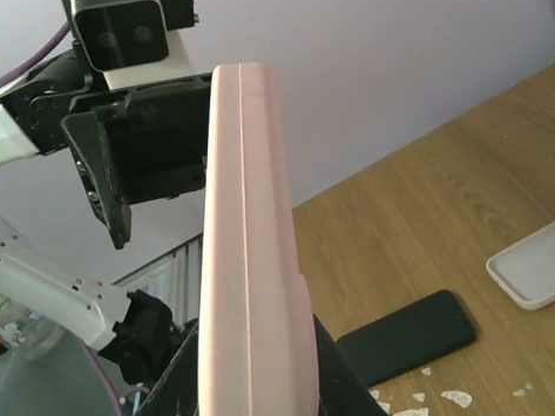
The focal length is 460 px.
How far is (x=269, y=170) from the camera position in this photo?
6.7 cm

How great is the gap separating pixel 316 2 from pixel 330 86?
0.442ft

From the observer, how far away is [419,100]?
79.2 centimetres

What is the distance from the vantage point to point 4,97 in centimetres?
33.6

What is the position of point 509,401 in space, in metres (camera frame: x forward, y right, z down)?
(0.421, 0.204, 0.170)

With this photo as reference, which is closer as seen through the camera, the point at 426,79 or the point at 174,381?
the point at 174,381

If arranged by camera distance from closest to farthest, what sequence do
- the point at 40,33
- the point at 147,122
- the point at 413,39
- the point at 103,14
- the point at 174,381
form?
the point at 174,381
the point at 103,14
the point at 147,122
the point at 40,33
the point at 413,39

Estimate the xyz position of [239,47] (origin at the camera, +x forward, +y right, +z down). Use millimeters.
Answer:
(698, -58, -249)

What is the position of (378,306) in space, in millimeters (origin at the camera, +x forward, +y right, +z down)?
(564, 121, 118)

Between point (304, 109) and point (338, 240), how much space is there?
0.234 metres

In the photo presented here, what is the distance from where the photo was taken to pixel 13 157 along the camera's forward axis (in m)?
0.376

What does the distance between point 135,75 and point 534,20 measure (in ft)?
2.381

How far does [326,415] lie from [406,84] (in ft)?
2.566

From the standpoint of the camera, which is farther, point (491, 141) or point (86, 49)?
point (491, 141)

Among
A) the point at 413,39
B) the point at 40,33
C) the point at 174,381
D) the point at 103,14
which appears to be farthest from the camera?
the point at 413,39

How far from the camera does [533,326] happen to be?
456 millimetres

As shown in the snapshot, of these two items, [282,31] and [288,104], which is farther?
[288,104]

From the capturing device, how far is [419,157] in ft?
2.398

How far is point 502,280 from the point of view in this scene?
498mm

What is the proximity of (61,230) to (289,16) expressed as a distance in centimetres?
55.3

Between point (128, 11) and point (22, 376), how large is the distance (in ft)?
2.781

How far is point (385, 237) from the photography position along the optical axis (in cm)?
64.2

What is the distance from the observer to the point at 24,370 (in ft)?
2.781
